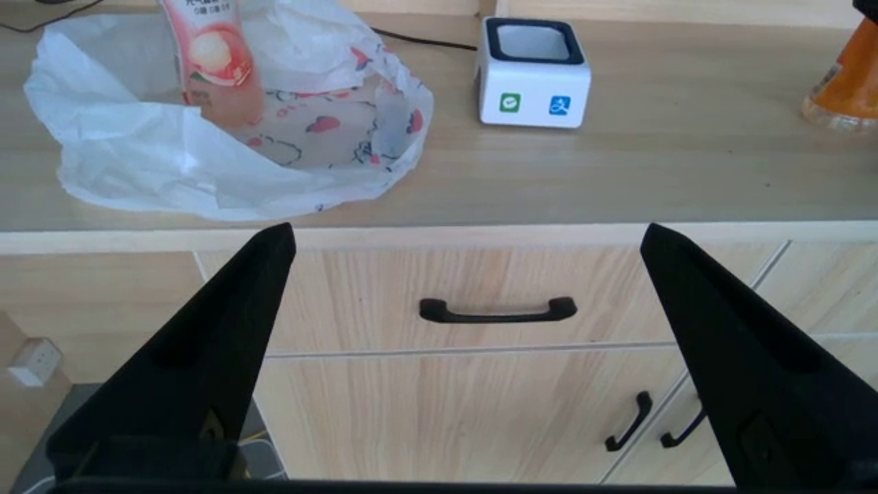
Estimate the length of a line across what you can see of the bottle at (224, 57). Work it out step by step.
Physical size ≈ 5.9 cm
Endpoints: (179, 69), (250, 51)
Size in pixels = √((250 - 179)² + (69 - 51)²) = 73 px
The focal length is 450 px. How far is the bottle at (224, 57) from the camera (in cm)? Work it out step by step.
Depth = focal length × physical size / size in pixels = 450 × 5.9 / 73 = 36.4 cm
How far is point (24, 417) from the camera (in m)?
1.084
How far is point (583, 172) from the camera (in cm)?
38.6
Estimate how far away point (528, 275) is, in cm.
36.1
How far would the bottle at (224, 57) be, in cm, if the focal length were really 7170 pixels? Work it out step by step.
Depth = focal length × physical size / size in pixels = 7170 × 5.9 / 73 = 579.5 cm
